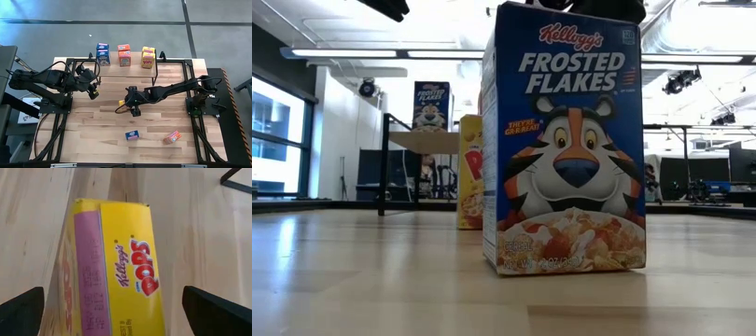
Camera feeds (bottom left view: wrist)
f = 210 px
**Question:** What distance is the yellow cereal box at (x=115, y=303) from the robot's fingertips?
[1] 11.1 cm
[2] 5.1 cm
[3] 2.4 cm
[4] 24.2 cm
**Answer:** [3] 2.4 cm

